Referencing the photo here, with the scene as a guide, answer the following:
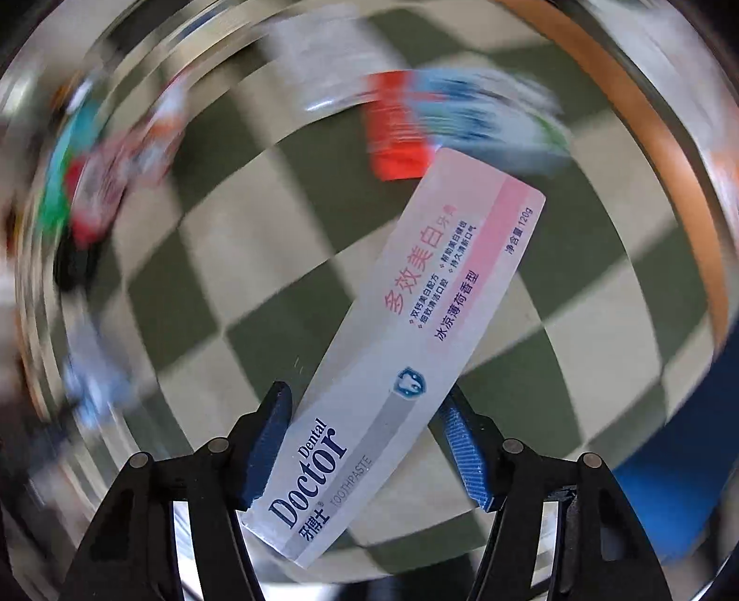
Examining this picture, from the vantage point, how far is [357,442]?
0.099m

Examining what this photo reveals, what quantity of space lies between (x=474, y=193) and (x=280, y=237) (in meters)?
0.102

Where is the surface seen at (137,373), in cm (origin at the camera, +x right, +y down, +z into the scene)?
(-16.8, 5.1, 15.5)

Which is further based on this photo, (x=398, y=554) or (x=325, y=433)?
(x=398, y=554)

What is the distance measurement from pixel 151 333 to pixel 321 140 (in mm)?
168

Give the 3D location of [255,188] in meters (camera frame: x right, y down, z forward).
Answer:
(-0.069, -0.068, 0.156)

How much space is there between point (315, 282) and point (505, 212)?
0.096m

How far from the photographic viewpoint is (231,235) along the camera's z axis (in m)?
0.155

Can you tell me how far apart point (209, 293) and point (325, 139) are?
0.115 m

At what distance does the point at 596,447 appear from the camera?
0.391 ft

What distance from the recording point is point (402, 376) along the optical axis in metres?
0.098

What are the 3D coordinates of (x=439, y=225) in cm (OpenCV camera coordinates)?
(2.5, -2.7, 10.0)

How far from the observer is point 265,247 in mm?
152

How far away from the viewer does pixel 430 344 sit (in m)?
0.096

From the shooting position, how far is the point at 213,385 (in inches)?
5.80

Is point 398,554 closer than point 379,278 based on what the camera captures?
No

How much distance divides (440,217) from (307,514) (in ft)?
0.437

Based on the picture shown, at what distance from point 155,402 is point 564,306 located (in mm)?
263

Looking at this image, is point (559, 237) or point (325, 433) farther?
point (559, 237)

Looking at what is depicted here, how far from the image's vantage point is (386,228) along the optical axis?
0.475 ft

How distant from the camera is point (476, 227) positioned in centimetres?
9.7
